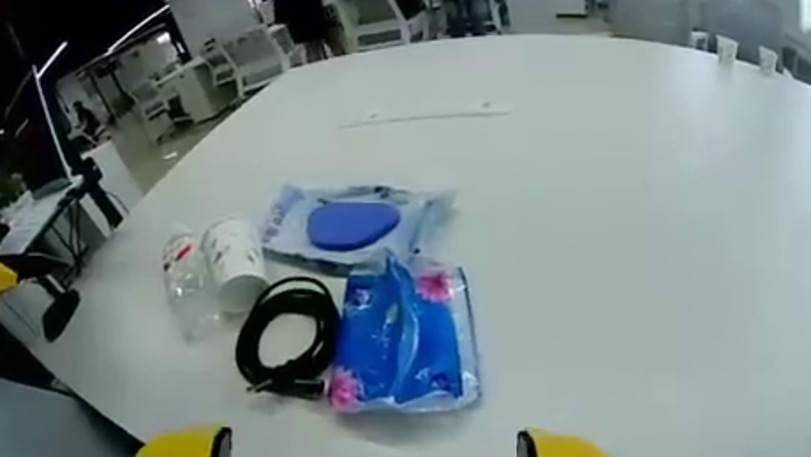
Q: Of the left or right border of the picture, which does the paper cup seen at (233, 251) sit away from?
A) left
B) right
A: B)
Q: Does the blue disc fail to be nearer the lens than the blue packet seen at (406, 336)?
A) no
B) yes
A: B)
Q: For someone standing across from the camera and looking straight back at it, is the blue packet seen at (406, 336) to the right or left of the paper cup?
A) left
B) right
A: A)
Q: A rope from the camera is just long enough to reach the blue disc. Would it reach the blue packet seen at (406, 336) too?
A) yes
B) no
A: A)
